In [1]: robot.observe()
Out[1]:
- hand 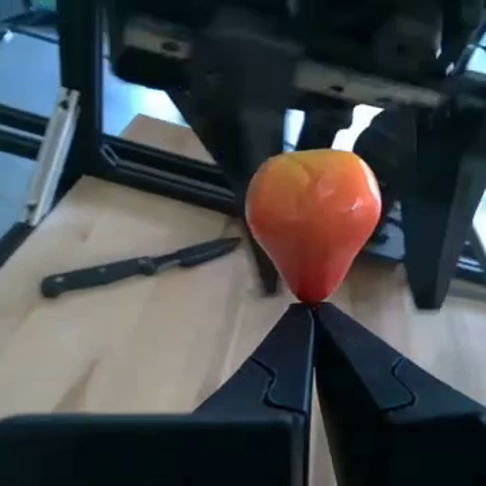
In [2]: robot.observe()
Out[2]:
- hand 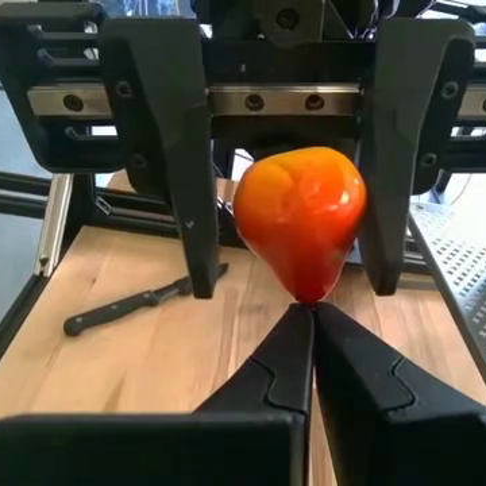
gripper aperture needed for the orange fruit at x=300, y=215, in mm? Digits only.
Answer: 30
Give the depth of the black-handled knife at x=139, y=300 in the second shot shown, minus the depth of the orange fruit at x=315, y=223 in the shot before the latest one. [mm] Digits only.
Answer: 424
